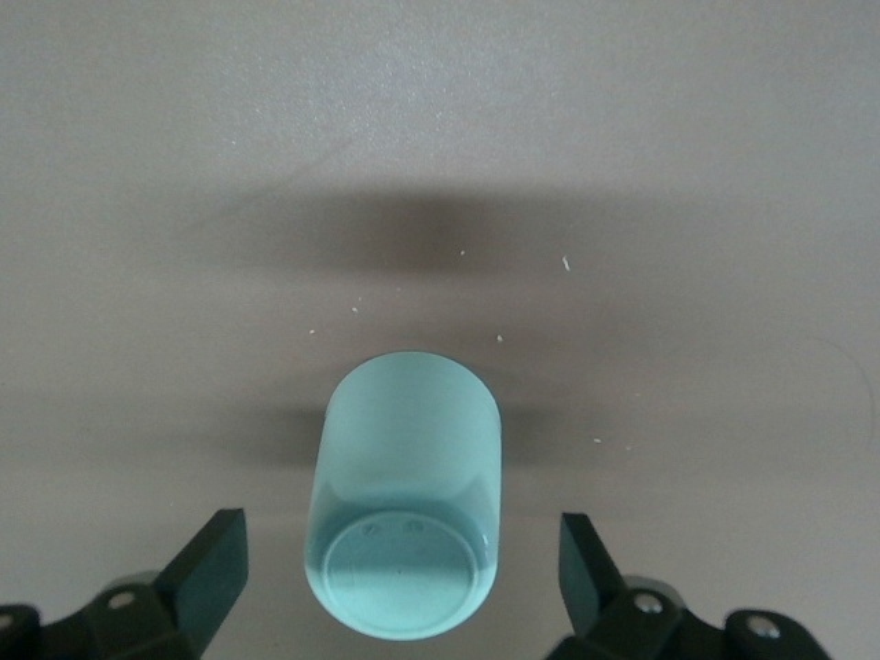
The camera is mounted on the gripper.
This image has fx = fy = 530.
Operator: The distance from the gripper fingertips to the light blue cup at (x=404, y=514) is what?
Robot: about 2.3 cm
